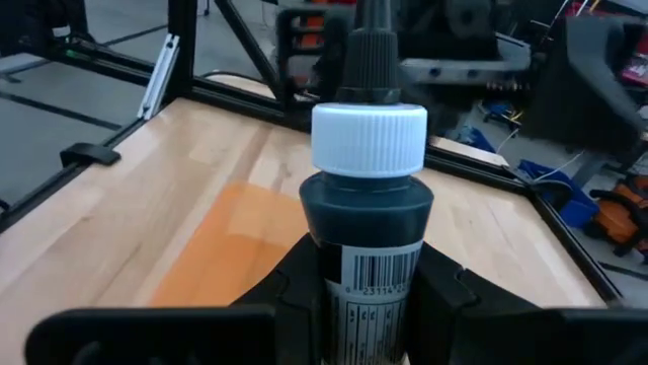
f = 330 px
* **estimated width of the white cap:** 1.6 cm
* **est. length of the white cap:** 2.7 cm
